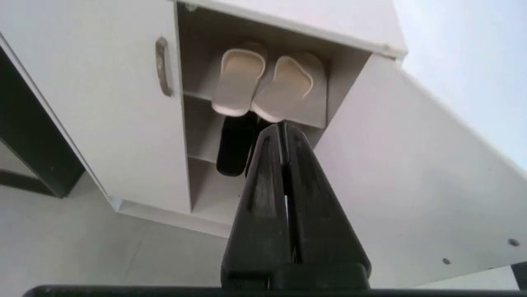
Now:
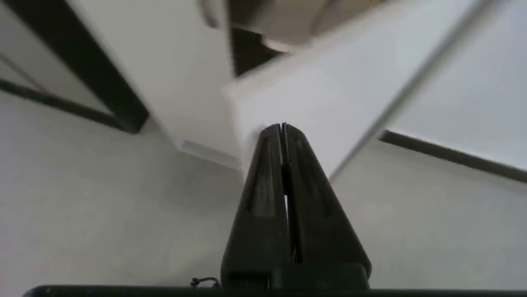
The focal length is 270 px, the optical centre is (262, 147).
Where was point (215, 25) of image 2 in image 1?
[171, 94]
